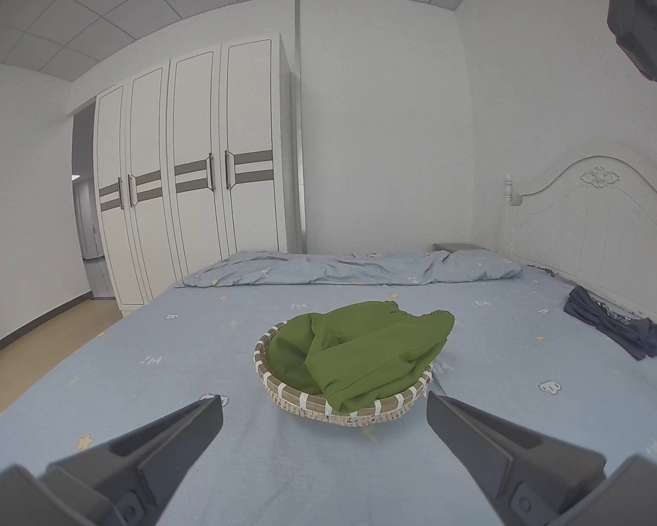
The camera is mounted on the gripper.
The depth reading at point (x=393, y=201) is 6.1 ft.
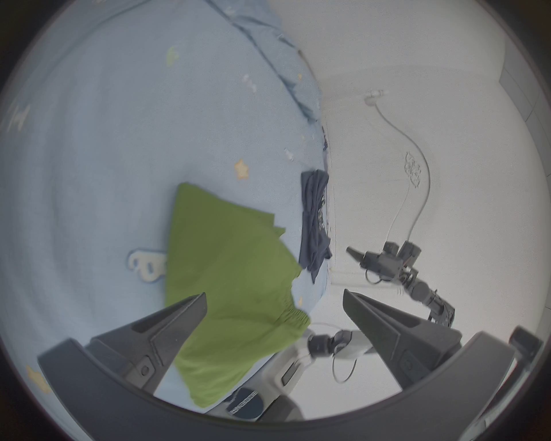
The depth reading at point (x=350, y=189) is 2.7 ft.
